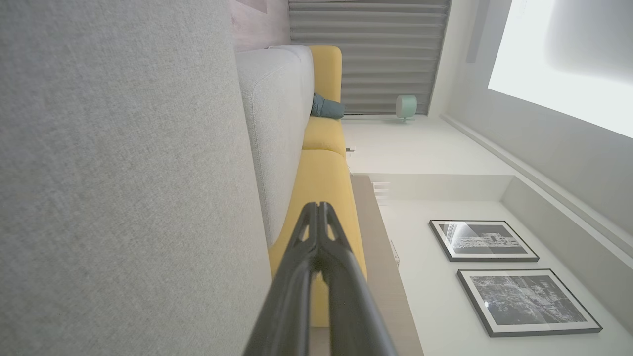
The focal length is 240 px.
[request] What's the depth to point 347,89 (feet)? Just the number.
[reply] 12.0
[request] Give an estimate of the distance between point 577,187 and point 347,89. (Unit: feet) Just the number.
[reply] 9.4
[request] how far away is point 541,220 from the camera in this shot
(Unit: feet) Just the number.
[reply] 5.9
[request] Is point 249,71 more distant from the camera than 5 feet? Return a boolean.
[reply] False
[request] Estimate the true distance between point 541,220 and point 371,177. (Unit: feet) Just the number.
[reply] 4.4
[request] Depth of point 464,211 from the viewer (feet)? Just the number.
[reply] 6.9
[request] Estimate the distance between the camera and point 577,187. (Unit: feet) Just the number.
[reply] 5.6
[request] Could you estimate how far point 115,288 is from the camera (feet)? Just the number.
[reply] 0.5
